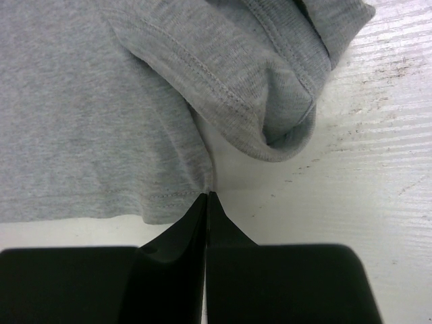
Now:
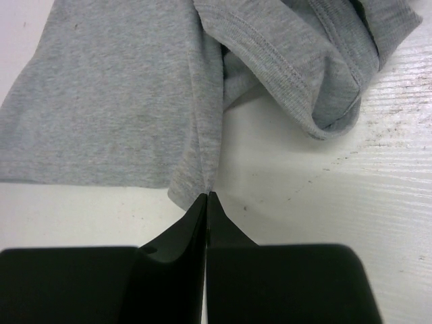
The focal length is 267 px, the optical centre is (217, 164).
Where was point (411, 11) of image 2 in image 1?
[361, 5]
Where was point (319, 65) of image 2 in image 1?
[260, 80]
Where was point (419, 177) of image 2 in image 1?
[385, 181]
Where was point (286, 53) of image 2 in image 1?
[218, 70]
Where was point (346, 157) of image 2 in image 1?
[308, 166]
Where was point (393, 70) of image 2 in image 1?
[348, 64]
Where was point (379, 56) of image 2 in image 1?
[329, 57]
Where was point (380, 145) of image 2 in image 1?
[342, 150]
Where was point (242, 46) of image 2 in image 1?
[165, 64]
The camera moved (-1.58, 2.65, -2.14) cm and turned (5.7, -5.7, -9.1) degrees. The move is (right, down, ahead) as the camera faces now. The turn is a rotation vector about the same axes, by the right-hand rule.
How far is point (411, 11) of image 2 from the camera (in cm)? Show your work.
Same point in image 1: (361, 5)
Lens distortion: small
Corrected for the turn = (361, 5) rotated by (-5.7, 5.7, 9.1) degrees = (411, 57)
Shift in y = 57 - 11 = 46 px
Pixels from centre = 57 - 164 = -107 px
Depth = (focal length · move down - pixels from centre · move ahead) / shift = (267 · 2.65 - (-107) · (-2.14)) / 46 = (707.55 - 228.98) / 46 = 478.57 / 46 = 10.4 cm
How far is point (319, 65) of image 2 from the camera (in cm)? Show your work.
Same point in image 1: (260, 80)
Lens distortion: small
Corrected for the turn = (260, 80) rotated by (-5.7, 5.7, 9.1) degrees = (297, 117)
Shift in y = 117 - 65 = 52 px
Pixels from centre = 117 - 164 = -47 px
Depth = (focal length · move down - pixels from centre · move ahead) / shift = (267 · 2.65 - (-47) · (-2.14)) / 52 = (707.55 - 100.58) / 52 = 606.97 / 52 = 11.7 cm
